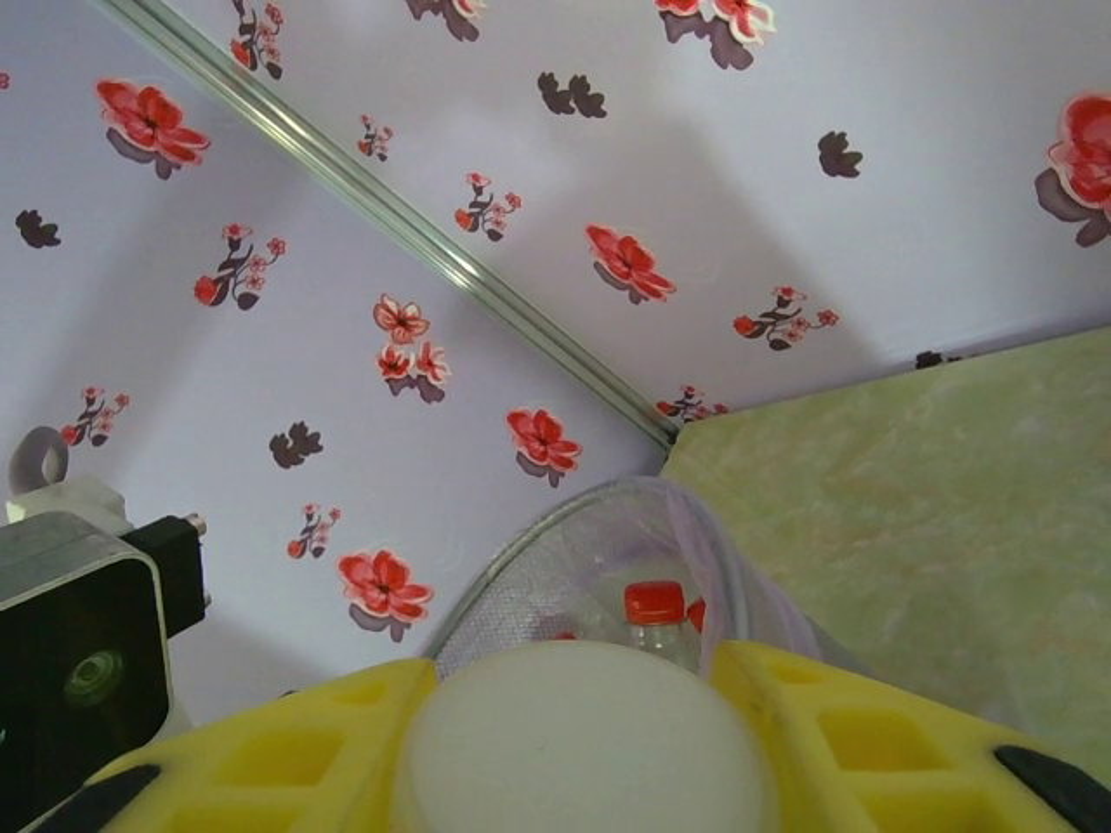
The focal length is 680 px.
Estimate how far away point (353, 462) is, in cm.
78.4
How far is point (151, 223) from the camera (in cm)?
72.1
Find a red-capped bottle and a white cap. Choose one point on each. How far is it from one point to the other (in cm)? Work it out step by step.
Red-capped bottle: pixel (655, 608), depth ≈ 33.9 cm
White cap: pixel (582, 721), depth ≈ 7.3 cm
Gap in the image plane ≈ 7.7 cm
Depth gap = 33.9 - 7.3 = 26.6 cm
Straight-line distance = sqrt(gap in the image plane^2 + depth gap^2) = sqrt(7.7^2 + 26.6^2) = 27.7 cm
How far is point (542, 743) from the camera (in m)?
0.071
